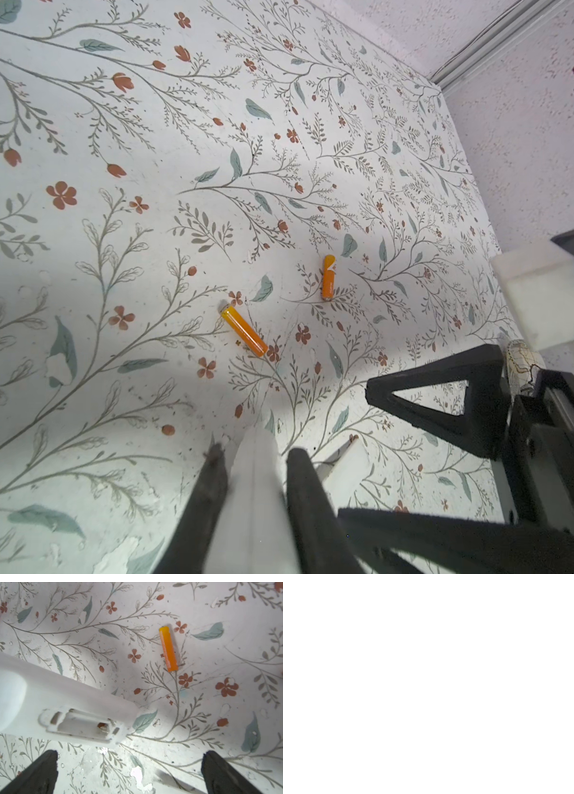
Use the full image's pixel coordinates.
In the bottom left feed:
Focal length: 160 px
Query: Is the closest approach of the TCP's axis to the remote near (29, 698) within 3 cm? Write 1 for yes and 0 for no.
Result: 0
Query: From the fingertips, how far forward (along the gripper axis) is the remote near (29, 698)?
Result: About 20 mm.
